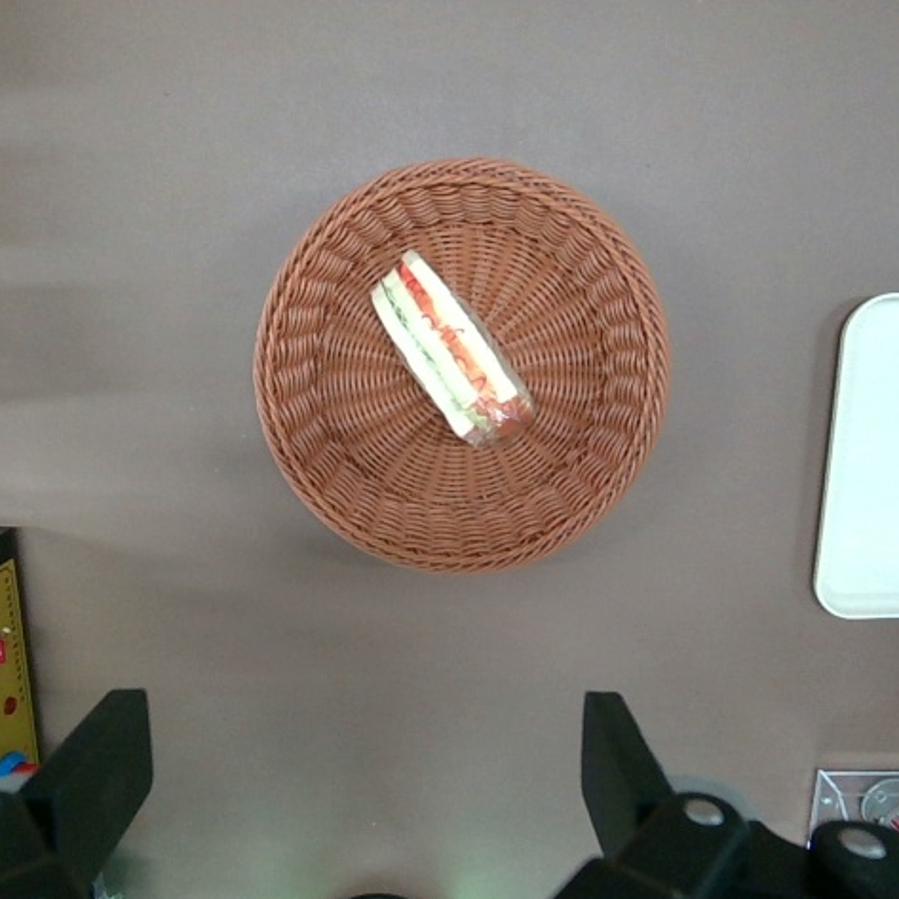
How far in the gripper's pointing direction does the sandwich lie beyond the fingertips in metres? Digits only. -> 0.323
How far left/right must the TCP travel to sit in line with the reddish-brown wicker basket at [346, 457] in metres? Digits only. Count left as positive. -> +0.049
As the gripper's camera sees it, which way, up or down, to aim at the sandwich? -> up
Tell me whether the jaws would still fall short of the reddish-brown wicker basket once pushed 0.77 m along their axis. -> no
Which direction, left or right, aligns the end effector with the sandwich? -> right
